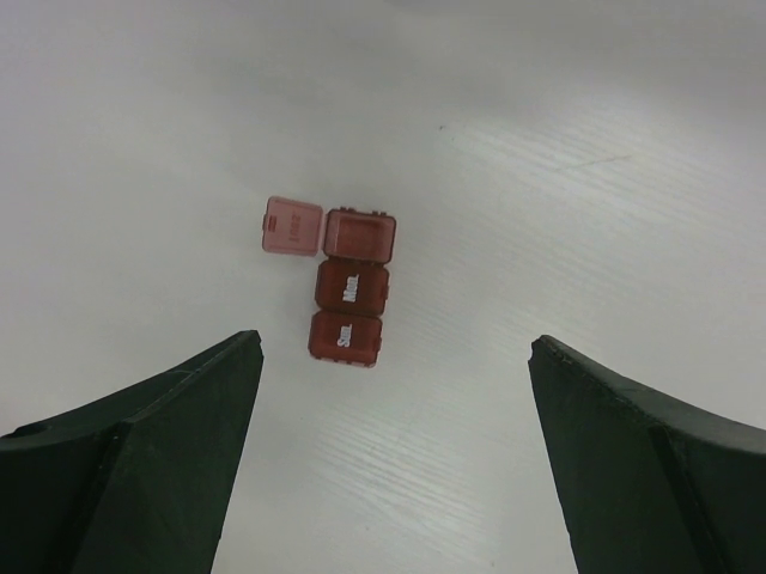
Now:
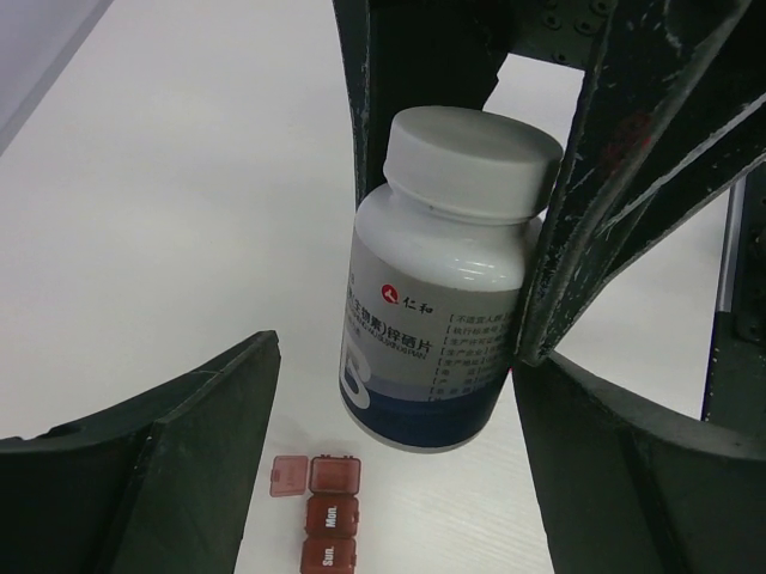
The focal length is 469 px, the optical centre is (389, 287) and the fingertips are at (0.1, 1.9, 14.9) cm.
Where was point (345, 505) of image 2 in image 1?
[371, 276]
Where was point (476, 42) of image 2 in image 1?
out of view
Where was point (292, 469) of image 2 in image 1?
[297, 219]
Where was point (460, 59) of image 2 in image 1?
out of view
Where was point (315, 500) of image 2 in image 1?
[330, 266]
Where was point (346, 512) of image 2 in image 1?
[372, 285]
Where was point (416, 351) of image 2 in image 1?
out of view
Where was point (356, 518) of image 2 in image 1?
[384, 293]
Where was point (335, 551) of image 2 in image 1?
[354, 331]
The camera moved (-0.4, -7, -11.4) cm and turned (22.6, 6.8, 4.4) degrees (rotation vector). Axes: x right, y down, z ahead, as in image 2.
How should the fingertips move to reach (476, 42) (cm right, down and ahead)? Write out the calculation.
In image 1: out of view, so can't triangulate
Depth by eye: about 13.6 cm
Right of the camera = (x - centre x) * depth / focal length = (476 - 389) * 13.6 / 469 = 2.5 cm
Down from the camera = (y - centre y) * depth / focal length = (42 - 287) * 13.6 / 469 = -7.1 cm
From the fingertips = (right, down, depth) - fingertips = (2.5, -7.1, 13.6) - (0.1, 1.9, 14.9) = (2.4, -9.0, -1.3) cm
Would the fingertips close on that exact spot? no
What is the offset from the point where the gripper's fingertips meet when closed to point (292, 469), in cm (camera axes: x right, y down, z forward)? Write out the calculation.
In image 1: (297, 219)
Lens distortion: small
With the camera's turn undone = (297, 219) rotated by (-22.6, -6.8, -4.4) degrees = (236, 418)
Parallax in x = 236 - 292 = -56 px
Pixels from centre = 236 - 389 = -153 px
Depth = (focal length * move right - pixels from centre * move ahead) / parallax = (469 * (-0.4) - (-153) * (-11.4)) / (-56) = (-187.6 - 1744.2) / (-56) = -1931.8 / (-56) = 34.5 cm
Right of the camera = (x - centre x) * depth / focal length = (292 - 389) * 34.5 / 469 = -7.1 cm
Down from the camera = (y - centre y) * depth / focal length = (469 - 287) * 34.5 / 469 = 13.4 cm
From the fingertips = (right, down, depth) - fingertips = (-7.1, 13.4, 34.5) - (0.1, 1.9, 14.9) = (-7.2, 11.5, 19.6) cm
Would the fingertips close on that exact spot? no
